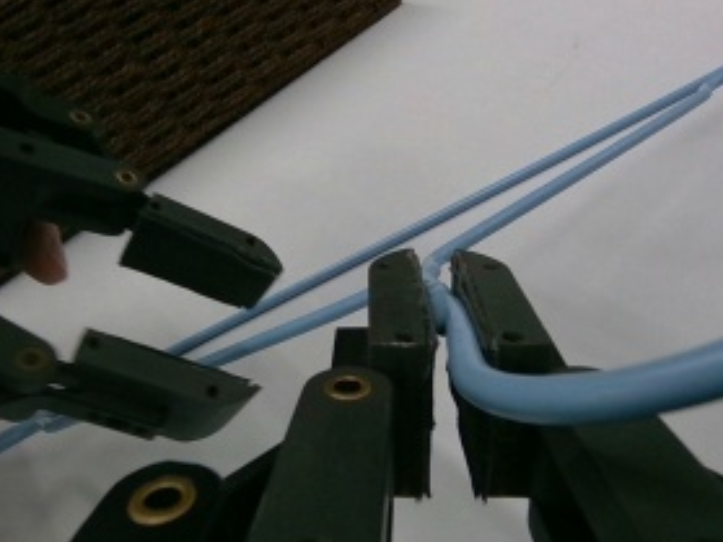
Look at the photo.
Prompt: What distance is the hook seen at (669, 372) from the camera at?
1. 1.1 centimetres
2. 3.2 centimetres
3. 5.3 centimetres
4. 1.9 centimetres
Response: 3.

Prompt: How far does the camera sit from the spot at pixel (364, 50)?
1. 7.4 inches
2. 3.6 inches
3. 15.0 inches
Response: 3.

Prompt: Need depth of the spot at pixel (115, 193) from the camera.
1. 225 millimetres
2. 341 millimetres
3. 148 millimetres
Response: 3.

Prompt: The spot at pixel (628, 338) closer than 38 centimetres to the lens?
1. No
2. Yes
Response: 2.

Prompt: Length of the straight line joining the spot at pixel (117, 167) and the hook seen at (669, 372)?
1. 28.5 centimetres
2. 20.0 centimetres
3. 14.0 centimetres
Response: 3.

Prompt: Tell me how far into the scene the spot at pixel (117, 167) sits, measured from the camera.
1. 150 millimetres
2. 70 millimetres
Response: 1.

